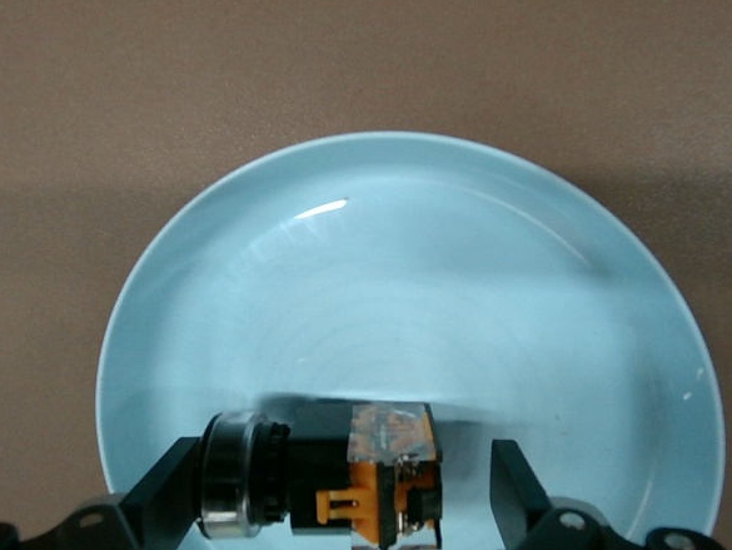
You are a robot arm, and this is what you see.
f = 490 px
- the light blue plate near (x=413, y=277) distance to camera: 14.8 centimetres
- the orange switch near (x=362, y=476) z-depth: 12.3 centimetres
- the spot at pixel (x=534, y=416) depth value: 14.8 centimetres
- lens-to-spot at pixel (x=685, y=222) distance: 14.0 centimetres
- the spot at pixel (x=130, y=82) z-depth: 15.9 centimetres
